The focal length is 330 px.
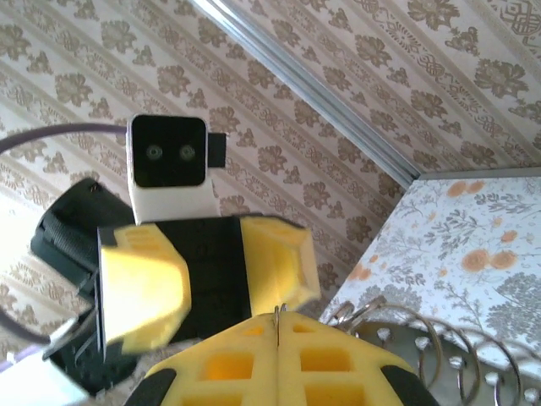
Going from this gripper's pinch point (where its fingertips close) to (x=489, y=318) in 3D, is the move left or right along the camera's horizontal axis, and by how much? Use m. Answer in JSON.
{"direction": "right", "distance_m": 0.270}

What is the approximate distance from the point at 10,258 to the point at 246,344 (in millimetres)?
775

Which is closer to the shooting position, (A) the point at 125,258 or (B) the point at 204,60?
(A) the point at 125,258

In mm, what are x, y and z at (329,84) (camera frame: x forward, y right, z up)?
(717, 123, 258)

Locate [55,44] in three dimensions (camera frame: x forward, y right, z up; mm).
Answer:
(645, -430, 313)

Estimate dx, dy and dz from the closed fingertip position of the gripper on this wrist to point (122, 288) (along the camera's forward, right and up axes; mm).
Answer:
(21, -53, 6)

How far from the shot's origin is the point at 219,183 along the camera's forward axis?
73.1 centimetres

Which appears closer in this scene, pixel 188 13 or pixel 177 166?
pixel 177 166

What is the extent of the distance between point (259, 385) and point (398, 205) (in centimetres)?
75.2

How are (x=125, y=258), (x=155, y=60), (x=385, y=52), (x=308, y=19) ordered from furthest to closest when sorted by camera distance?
(x=155, y=60)
(x=308, y=19)
(x=385, y=52)
(x=125, y=258)

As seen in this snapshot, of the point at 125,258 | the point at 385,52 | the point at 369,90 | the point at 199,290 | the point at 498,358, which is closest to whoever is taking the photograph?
the point at 125,258

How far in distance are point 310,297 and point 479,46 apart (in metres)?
0.435

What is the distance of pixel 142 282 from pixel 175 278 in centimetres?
1.3

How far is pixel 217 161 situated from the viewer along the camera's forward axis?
206 mm

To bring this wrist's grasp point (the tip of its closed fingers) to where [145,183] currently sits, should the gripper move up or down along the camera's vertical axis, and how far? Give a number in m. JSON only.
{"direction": "up", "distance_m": 0.046}

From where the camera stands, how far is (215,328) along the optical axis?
0.600ft

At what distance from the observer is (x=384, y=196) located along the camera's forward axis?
0.821 m

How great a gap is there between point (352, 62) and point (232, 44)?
0.909ft

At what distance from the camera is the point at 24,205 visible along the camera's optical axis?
2.123ft

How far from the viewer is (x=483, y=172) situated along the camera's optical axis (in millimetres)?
596

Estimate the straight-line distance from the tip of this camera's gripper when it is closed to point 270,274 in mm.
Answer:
60

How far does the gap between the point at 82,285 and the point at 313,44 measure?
572 mm

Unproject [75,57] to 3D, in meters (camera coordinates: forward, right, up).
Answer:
(0.655, -0.396, 0.292)

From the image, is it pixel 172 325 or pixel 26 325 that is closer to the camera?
pixel 172 325

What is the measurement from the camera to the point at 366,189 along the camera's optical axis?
0.809 meters

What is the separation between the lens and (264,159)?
75.1cm

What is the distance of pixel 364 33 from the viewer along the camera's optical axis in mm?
520
